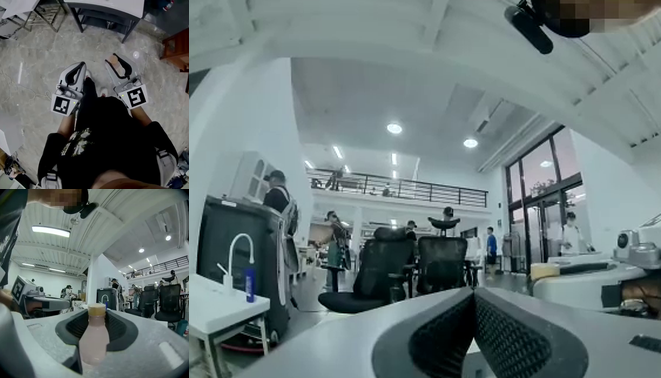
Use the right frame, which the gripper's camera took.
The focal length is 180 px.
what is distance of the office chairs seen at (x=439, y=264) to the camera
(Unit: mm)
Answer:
1713 mm
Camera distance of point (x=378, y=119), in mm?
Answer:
6624 mm
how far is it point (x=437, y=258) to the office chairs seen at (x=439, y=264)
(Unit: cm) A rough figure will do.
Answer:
8 cm
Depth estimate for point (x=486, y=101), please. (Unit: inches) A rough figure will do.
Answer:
198 in
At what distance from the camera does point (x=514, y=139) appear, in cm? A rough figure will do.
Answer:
556 cm
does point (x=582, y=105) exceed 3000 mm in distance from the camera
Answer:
no
